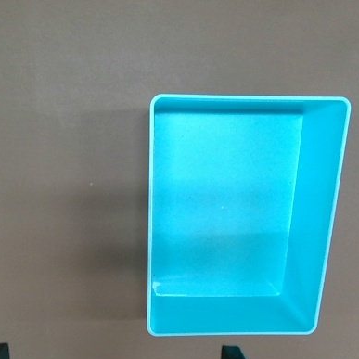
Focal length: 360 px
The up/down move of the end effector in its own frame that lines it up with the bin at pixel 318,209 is 4.2 cm up.
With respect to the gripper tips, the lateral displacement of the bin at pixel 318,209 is 25.5 cm right.
